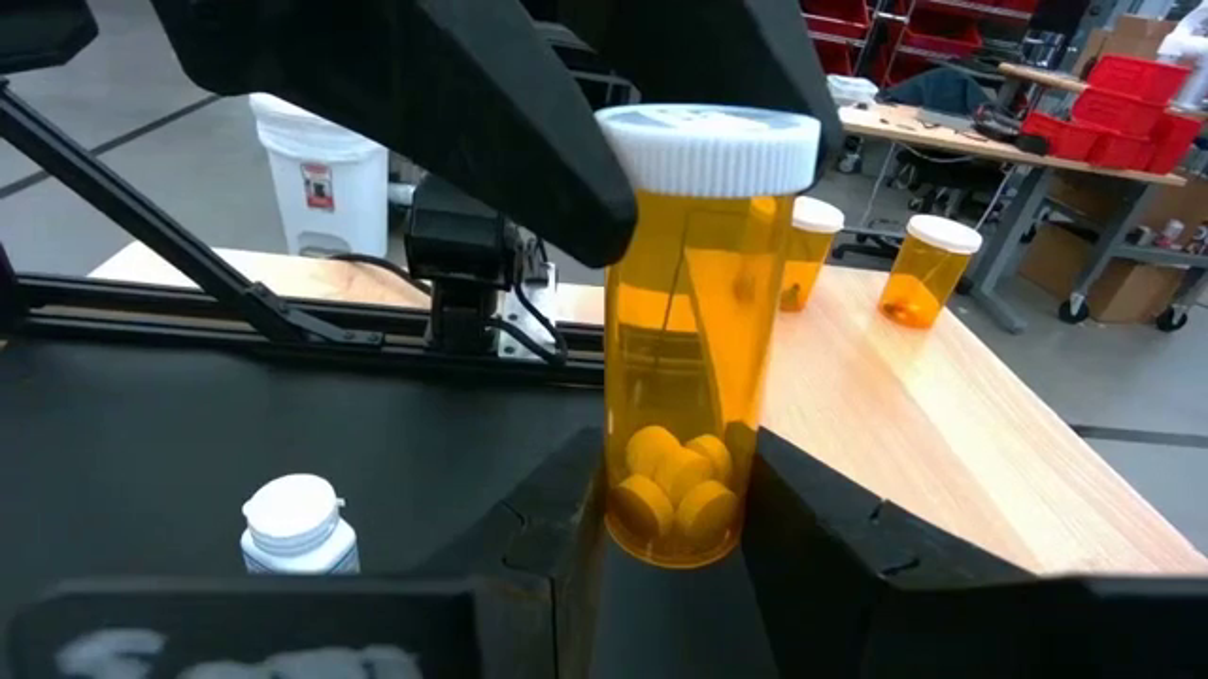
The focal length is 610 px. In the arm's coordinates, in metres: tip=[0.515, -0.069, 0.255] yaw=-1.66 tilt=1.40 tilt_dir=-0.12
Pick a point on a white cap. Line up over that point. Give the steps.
White cap: at (710, 155)
Going straight down, the gripper lands at: (666, 445)
Offset right in the picture ≈ -0.008 m (measured in the arm's xy plane; from this camera angle, the point appears right of the landing spot)
Offset up in the picture ≈ -0.020 m (measured in the arm's xy plane; from this camera angle, the point appears above the landing spot)
Picture right, in the arm's axes = (cos(yaw), sin(yaw)) = (cos(-1.66), sin(-1.66)) = (-0.089, -0.996)
Picture up, in the arm's axes = (-sin(yaw), cos(yaw)) = (0.996, -0.089)
Move = offset right × picture right + offset up × picture up = -0.008 × (-0.089, -0.996) + (-0.020) × (0.996, -0.089) = (-0.019, 0.010) m
Goal = tip + move = (0.515, -0.069) + (-0.019, 0.010) = (0.496, -0.059) m
Distance to move = √((-0.019)² + 0.010²) = 0.021 m
Lined up before moving (within 0.02 m)? 0.021 ≥ 0.02, so no
